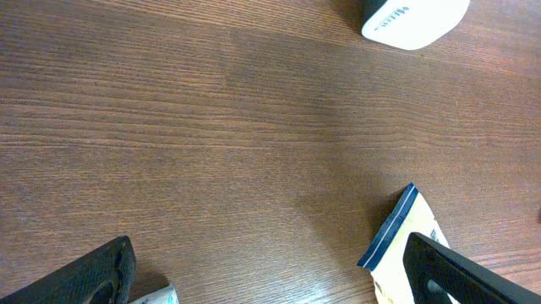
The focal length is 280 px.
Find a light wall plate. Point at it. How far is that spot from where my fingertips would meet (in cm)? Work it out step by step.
Where the fingertips would meet: pixel (268, 249), depth ≈ 9.5 cm
Light wall plate: pixel (407, 24), depth ≈ 26.7 cm
Ahead = object depth - fingertip depth = 26.7 - 9.5 = 17.2 cm
Right of the fingertips ≈ 13.4 cm
Down from the fingertips ≈ -16.0 cm
Distance = √(ahead² + right² + down²) = √(17.2² + 13.4² + (-16.0)²) = 27.0 cm
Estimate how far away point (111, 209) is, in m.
0.191
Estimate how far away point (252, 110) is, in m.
0.237
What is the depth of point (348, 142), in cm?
27.3
